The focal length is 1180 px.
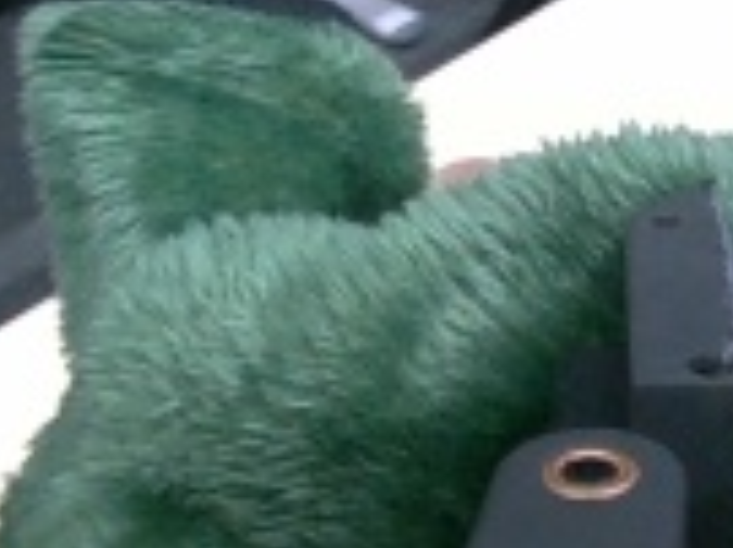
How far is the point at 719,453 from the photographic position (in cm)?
7.7

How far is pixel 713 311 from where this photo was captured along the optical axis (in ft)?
0.28

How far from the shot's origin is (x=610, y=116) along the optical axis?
604mm

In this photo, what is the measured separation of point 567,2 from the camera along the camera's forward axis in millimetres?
682

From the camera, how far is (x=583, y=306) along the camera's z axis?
11.3 centimetres
